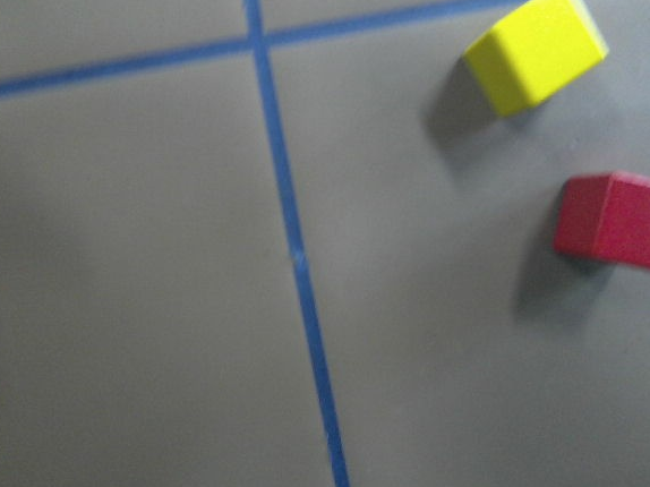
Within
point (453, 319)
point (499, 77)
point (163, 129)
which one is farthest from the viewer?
point (453, 319)

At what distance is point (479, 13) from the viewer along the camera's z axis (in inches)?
12.91

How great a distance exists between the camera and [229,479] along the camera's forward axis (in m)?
0.341

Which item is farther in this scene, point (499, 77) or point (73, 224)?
point (73, 224)

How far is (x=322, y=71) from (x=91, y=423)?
0.263 meters

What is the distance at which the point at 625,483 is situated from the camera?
1.178 feet

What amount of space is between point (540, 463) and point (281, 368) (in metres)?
0.186

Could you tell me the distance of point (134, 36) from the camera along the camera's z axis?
31.6cm

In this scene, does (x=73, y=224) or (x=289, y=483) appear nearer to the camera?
(x=73, y=224)

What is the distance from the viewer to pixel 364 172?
0.332 metres

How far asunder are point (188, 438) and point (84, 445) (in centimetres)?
6.5

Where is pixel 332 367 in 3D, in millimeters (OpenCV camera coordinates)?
(5, 80, 340)

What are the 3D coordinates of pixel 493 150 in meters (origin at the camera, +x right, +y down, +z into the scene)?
(0.107, -0.060, 0.336)

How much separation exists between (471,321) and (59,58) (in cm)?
30.3

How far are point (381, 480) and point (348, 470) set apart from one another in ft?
0.076

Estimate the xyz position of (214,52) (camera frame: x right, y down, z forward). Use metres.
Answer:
(-0.067, -0.116, 0.320)

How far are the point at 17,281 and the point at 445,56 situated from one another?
299 mm

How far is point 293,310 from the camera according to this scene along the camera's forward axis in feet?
1.101

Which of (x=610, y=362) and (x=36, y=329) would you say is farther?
(x=610, y=362)

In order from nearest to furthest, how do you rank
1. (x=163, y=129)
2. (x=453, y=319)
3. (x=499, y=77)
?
(x=499, y=77) → (x=163, y=129) → (x=453, y=319)

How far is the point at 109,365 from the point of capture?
33.1cm

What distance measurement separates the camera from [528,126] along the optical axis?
33.6cm

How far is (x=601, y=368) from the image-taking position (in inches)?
13.85
